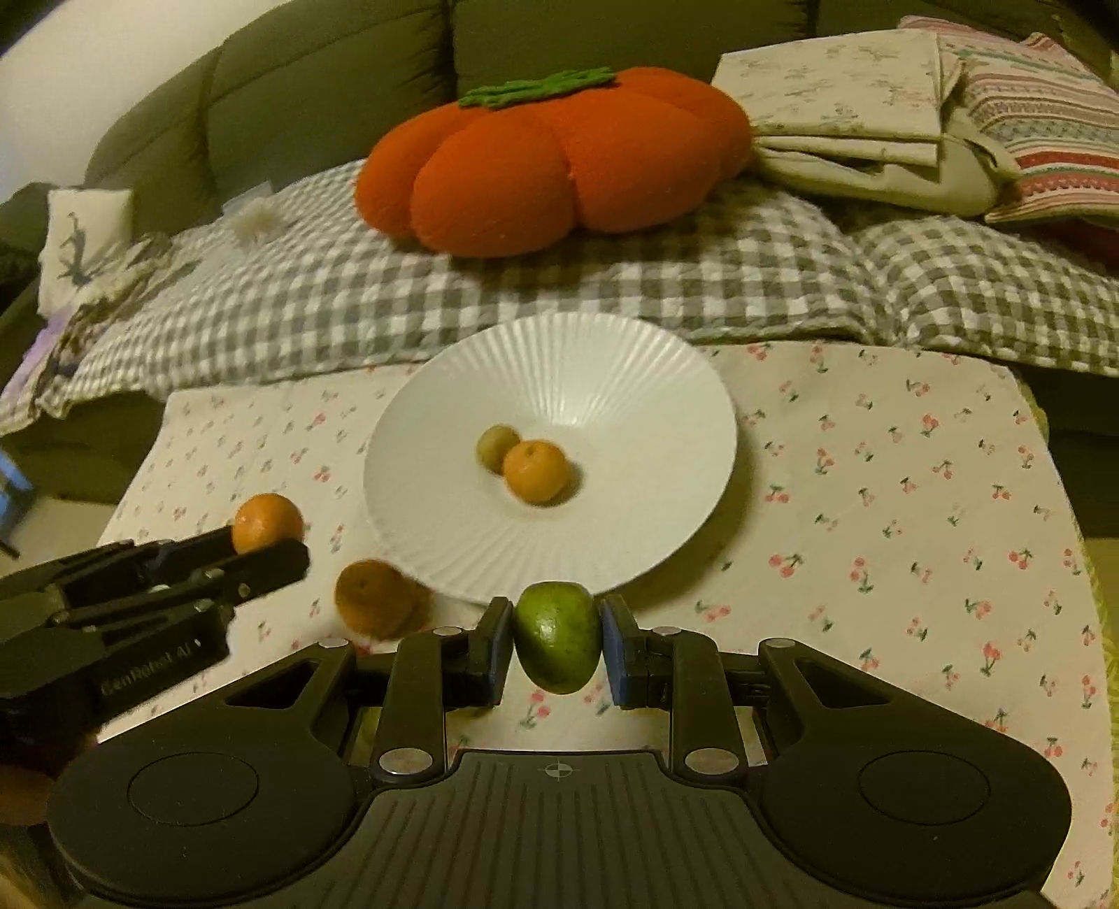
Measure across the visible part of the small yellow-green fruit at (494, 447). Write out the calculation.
Actual span ≈ 2.8 cm
Opposite edges: (483, 466), (508, 426)
Apparent span = √((508 - 483)² + (466 - 426)²) = 47 px
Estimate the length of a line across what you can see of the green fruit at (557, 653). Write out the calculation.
Actual span ≈ 3.0 cm
Opposite edges: (554, 582), (560, 694)
Apparent span = √((560 - 554)² + (694 - 582)²) = 112 px
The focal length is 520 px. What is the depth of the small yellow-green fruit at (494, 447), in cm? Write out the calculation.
Depth = focal length × actual span / apparent span = 520 × 2.8 / 47 = 31.0 cm
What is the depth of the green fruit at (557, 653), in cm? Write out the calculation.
Depth = focal length × actual span / apparent span = 520 × 3.0 / 112 = 13.9 cm
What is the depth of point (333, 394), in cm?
41.5
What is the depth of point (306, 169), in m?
0.766
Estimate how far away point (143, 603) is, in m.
0.120
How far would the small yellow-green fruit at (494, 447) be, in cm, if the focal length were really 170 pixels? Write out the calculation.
Depth = focal length × actual span / apparent span = 170 × 2.8 / 47 = 10.1 cm
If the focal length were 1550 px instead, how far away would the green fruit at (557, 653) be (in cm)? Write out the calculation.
Depth = focal length × actual span / apparent span = 1550 × 3.0 / 112 = 41.5 cm
